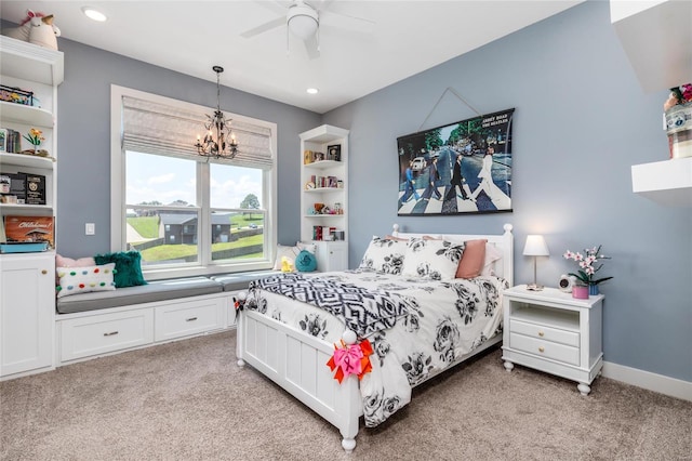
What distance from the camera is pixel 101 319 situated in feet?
9.41

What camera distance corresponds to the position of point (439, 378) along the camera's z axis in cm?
249

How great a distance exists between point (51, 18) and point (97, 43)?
21.9 inches

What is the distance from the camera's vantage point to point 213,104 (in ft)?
13.3

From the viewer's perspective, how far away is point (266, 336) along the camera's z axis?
7.92ft

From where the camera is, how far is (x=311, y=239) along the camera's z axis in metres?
4.97

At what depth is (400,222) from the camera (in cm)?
399

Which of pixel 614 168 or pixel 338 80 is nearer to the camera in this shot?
pixel 614 168

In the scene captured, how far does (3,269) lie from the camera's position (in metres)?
2.42

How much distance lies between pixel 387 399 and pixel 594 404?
55.5 inches

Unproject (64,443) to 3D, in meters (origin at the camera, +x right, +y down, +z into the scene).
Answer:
(-1.47, 1.11, 1.76)

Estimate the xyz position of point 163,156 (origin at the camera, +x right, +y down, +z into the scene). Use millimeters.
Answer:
(-2056, -836, 3795)

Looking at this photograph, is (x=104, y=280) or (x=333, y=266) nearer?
(x=104, y=280)

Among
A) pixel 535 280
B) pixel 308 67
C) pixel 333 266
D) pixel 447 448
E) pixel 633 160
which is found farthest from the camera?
pixel 333 266

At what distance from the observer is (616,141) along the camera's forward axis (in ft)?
8.07

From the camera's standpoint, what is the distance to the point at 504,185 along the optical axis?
10.0 feet

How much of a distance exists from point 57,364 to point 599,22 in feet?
16.2

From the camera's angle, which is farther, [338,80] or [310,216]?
[310,216]

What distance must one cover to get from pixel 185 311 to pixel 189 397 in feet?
4.22

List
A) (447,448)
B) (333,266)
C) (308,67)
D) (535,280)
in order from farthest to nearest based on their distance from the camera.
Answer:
(333,266) → (308,67) → (535,280) → (447,448)

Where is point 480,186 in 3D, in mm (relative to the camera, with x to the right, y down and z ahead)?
(1287, -419, 3215)

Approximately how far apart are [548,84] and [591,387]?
7.71 ft

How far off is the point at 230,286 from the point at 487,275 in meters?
2.59
